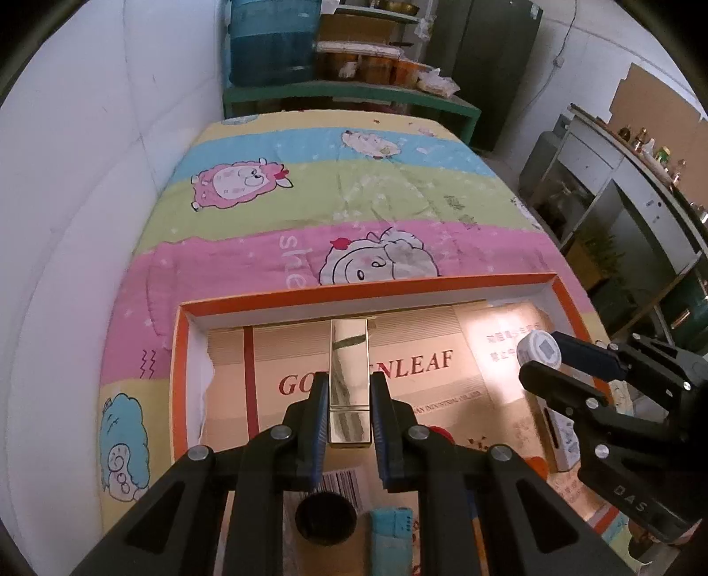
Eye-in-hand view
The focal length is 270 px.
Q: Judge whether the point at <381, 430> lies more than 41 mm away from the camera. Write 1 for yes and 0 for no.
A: 1
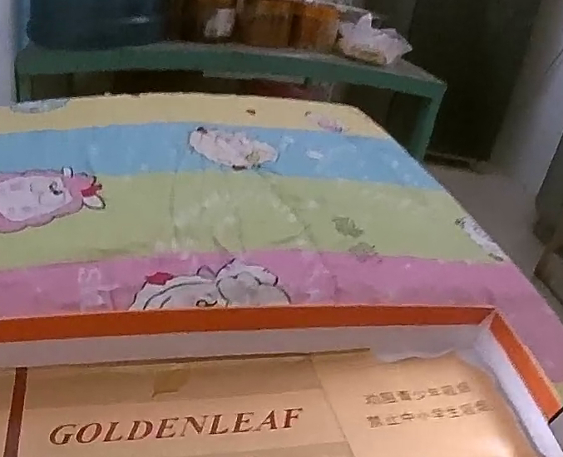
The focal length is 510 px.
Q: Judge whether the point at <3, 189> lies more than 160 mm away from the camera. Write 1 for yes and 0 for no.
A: 1
